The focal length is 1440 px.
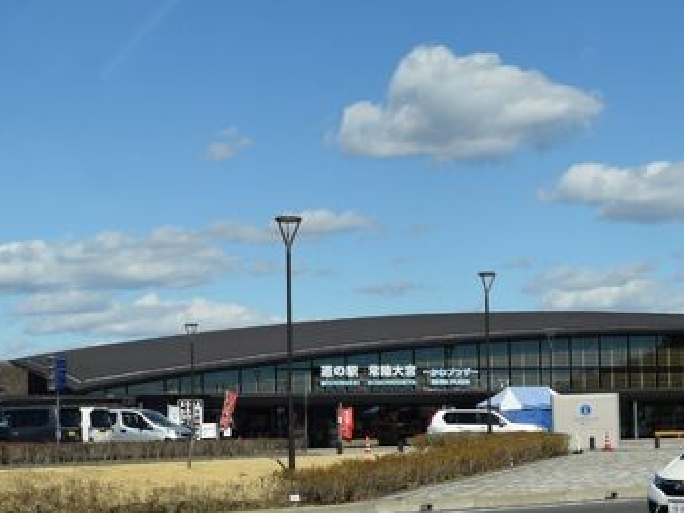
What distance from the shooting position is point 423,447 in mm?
42385

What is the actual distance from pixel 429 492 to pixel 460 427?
27522mm

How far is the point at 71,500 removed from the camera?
2436 cm

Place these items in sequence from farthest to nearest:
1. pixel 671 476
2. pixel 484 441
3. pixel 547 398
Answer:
pixel 547 398, pixel 484 441, pixel 671 476

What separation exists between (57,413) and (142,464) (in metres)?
8.15

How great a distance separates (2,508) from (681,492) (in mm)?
10827

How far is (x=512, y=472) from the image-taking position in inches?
1518

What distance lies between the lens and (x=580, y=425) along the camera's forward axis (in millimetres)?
58992

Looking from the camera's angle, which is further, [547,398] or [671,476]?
[547,398]

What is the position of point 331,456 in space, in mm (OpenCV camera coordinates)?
(-389, 7167, 51603)

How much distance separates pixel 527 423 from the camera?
63.8 m

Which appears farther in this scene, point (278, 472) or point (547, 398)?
point (547, 398)

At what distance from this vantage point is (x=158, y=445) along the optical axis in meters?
50.8

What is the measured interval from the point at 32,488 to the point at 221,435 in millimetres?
34264

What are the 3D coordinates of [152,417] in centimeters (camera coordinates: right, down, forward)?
(-739, 628, 5611)

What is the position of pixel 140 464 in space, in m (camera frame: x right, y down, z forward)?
(-6.03, 6.24, 43.15)

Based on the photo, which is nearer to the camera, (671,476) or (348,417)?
(671,476)

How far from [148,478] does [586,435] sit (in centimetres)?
2816

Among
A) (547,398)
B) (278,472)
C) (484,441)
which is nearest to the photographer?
(278,472)

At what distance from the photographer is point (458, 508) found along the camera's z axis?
27365mm

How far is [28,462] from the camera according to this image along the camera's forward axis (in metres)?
45.1

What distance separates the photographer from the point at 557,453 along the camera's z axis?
154ft

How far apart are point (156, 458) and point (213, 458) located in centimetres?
193
